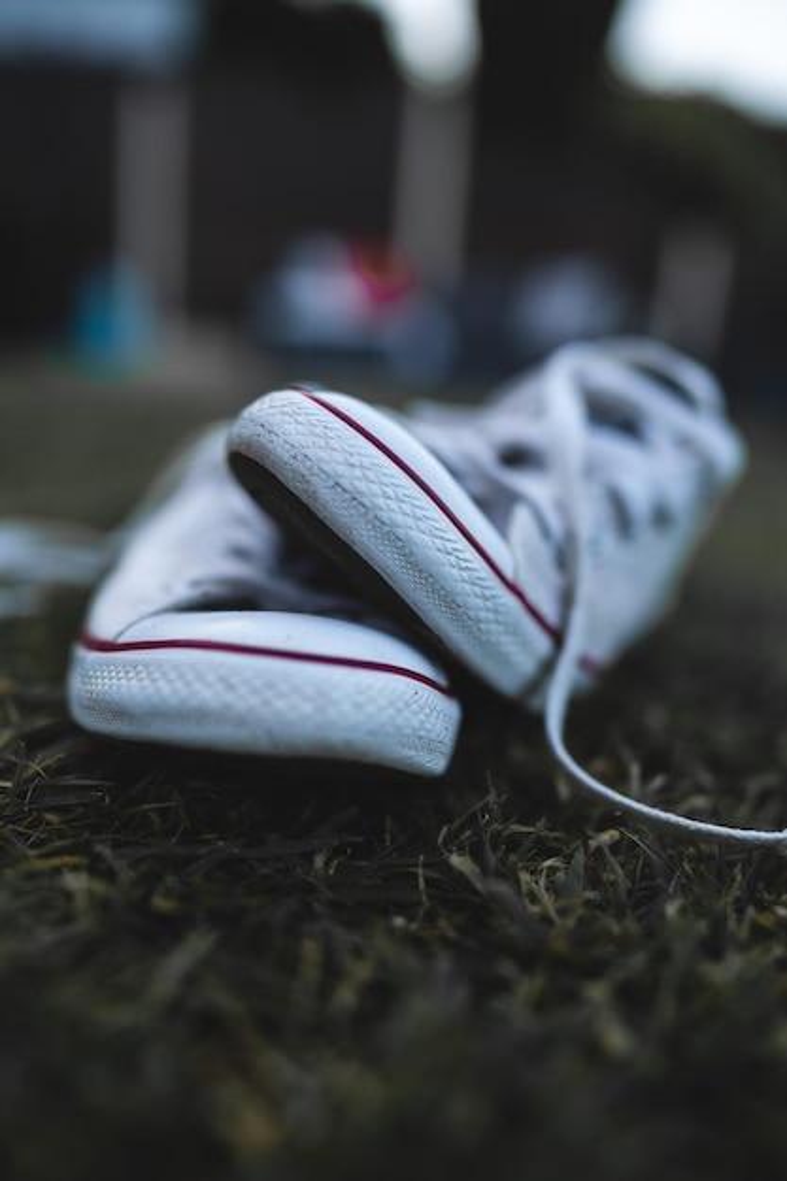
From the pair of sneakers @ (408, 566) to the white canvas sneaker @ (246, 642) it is 5.2 centimeters.
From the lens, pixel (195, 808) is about 38.0 centimeters away.
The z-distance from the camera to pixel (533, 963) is 33.9 centimeters.
